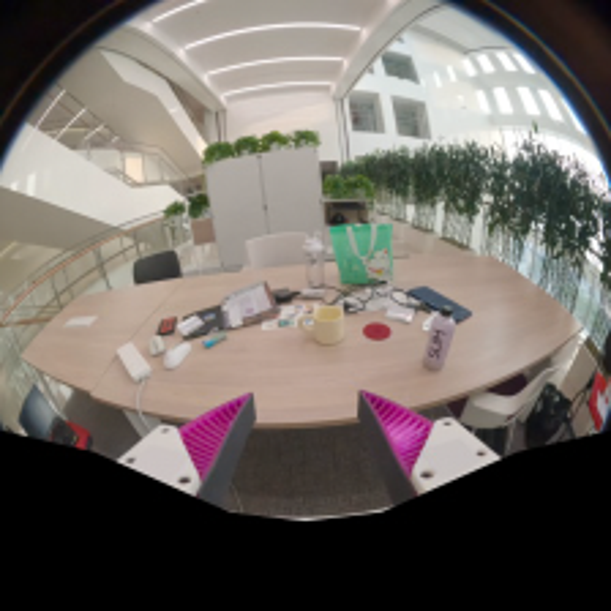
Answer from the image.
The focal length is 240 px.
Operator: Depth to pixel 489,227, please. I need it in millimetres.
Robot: 2253
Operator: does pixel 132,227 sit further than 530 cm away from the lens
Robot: No.
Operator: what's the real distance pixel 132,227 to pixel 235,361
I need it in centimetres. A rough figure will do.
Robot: 473
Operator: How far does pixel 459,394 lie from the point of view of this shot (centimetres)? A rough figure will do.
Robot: 47
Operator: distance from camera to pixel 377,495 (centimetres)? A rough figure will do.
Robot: 102
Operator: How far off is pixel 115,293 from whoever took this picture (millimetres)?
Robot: 1347
